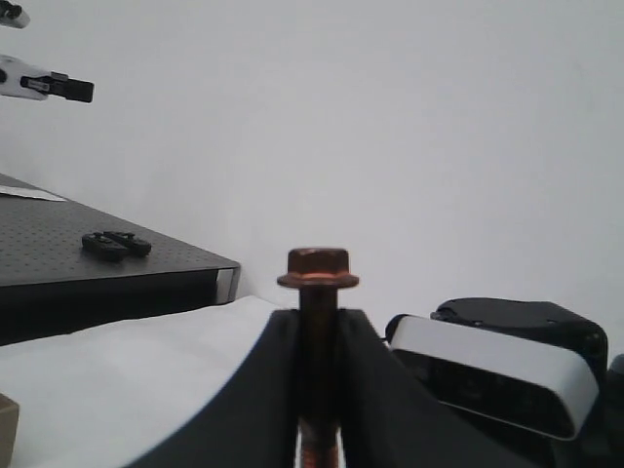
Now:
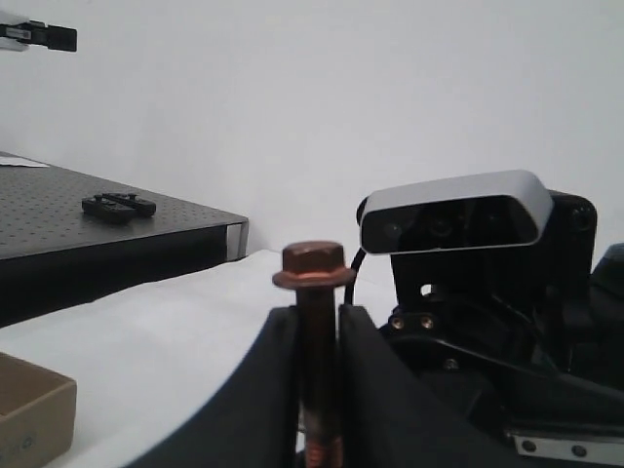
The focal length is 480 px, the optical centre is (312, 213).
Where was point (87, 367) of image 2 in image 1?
[44, 395]
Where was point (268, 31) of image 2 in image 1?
[273, 92]
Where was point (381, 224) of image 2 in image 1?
moved
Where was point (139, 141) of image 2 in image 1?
[151, 184]
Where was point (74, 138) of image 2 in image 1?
[93, 176]
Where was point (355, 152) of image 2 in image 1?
[344, 209]
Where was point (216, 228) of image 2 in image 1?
[208, 272]
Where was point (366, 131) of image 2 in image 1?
[355, 190]
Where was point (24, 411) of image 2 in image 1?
out of view
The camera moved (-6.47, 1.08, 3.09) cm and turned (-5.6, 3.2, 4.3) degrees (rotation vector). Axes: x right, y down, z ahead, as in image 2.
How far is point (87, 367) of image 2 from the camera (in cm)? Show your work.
In image 1: (44, 395)
Lens distortion: small
With the camera's turn undone = (44, 395) rotated by (5.6, -3.2, -4.3) degrees = (30, 368)
Shift in x = 30 − 87 = -57 px
Pixels from centre = 30 − 312 = -282 px
Depth = (focal length × move right − pixels from centre × move ahead) ÷ shift = (480 × (-6.47) − (-282) × 3.09) ÷ (-57) = (-3105.6 − (-871.38)) ÷ (-57) = -2234.22 ÷ (-57) = 39.2 cm
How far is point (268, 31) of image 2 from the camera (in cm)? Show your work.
In image 1: (273, 92)
Lens distortion: small
With the camera's turn undone = (273, 92) rotated by (5.6, -3.2, -4.3) degrees = (233, 44)
Shift in x = 233 − 268 = -35 px
Pixels from centre = 233 − 312 = -79 px
Depth = (focal length × move right − pixels from centre × move ahead) ÷ shift = (480 × (-6.47) − (-79) × 3.09) ÷ (-35) = (-3105.6 − (-244.11)) ÷ (-35) = -2861.49 ÷ (-35) = 81.8 cm
